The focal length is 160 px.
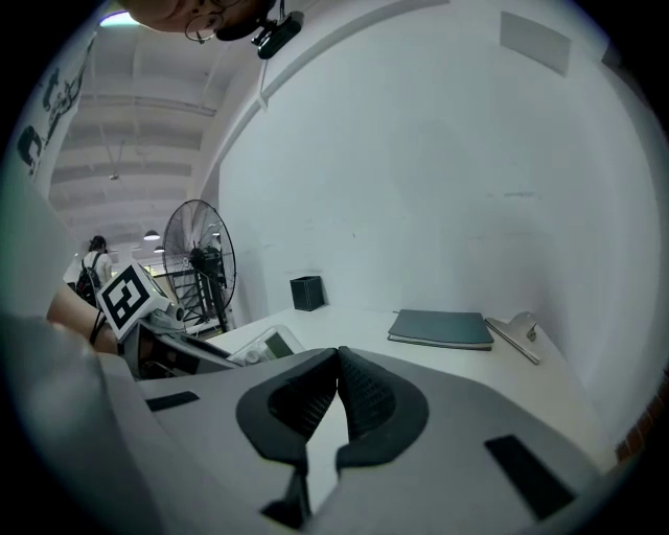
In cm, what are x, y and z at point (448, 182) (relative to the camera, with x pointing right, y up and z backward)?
(32.1, 24.1, -36.3)

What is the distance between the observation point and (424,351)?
284 mm

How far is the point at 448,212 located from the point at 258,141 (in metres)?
1.309

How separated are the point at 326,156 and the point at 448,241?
1.903ft

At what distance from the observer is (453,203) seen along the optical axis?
0.367 meters

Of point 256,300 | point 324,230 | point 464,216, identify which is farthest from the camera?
point 256,300

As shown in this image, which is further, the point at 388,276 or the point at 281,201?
the point at 281,201

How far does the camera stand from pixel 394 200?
0.467 m

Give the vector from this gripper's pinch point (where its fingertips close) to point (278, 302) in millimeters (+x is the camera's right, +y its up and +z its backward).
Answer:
(-355, -172, -838)

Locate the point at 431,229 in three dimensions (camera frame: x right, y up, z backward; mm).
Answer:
(277, 109, -415)

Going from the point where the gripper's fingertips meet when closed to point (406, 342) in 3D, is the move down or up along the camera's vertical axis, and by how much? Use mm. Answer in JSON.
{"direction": "down", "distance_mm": 121}

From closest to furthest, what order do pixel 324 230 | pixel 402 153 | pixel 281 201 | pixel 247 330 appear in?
1. pixel 402 153
2. pixel 247 330
3. pixel 324 230
4. pixel 281 201

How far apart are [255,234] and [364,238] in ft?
2.719

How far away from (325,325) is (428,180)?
55.1 cm

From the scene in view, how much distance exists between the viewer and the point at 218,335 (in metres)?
0.459

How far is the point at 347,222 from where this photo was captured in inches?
22.81

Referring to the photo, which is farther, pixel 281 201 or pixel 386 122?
pixel 281 201

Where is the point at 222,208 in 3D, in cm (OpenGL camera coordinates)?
(-129.4, 66.1, -150.4)

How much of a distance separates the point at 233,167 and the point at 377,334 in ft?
5.946

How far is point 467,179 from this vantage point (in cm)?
33.0

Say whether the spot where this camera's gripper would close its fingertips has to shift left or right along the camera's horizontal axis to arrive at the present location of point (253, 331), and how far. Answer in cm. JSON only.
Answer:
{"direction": "left", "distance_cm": 28.3}

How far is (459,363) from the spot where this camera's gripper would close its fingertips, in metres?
0.293

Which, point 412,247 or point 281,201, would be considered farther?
point 281,201

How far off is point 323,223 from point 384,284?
1.152ft

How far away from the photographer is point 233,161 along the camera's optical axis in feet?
4.083

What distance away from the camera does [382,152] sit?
0.462 metres

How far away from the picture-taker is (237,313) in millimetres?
1528
